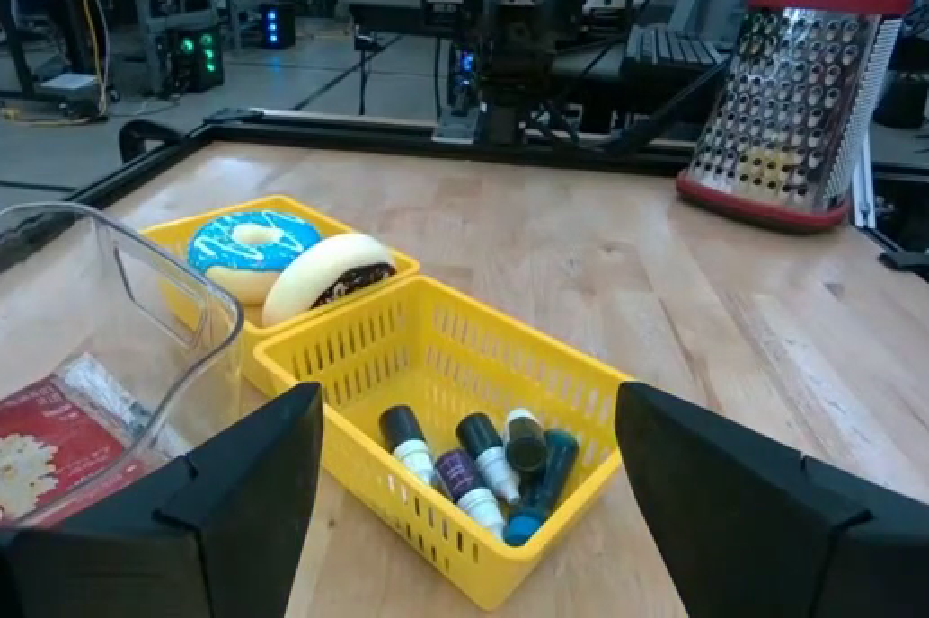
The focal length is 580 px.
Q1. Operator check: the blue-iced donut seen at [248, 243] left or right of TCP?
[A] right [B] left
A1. [B] left

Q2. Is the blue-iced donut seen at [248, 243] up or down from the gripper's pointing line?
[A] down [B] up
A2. [A] down

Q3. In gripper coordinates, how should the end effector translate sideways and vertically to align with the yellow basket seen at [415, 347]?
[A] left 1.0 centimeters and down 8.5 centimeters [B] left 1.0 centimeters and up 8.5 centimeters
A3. [A] left 1.0 centimeters and down 8.5 centimeters

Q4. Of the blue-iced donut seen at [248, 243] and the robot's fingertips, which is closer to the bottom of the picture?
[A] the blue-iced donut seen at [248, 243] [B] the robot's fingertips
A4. [B] the robot's fingertips

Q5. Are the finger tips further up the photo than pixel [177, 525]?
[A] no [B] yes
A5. [B] yes

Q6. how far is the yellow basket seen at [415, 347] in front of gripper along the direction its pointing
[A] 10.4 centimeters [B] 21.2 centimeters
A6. [B] 21.2 centimeters

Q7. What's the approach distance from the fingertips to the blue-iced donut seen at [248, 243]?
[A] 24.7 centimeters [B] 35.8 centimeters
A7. [A] 24.7 centimeters

